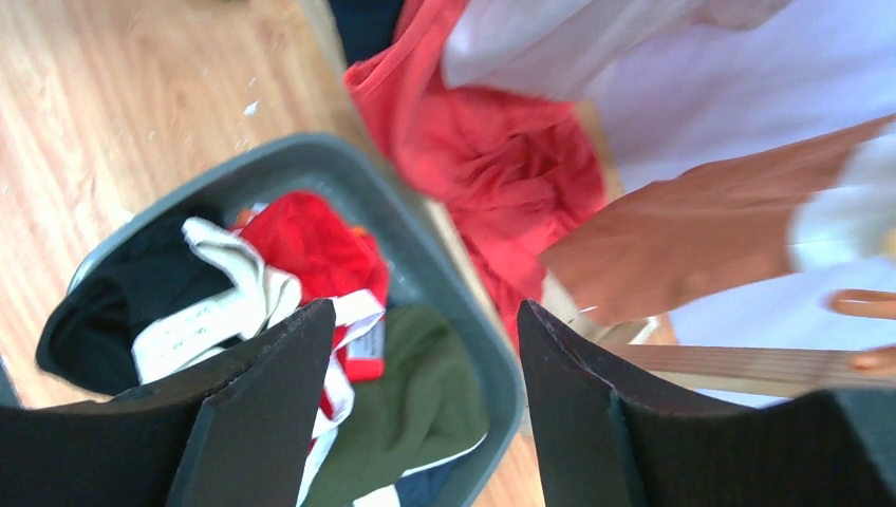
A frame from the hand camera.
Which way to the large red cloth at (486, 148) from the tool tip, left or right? right
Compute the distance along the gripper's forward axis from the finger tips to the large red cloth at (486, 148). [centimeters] 31.3
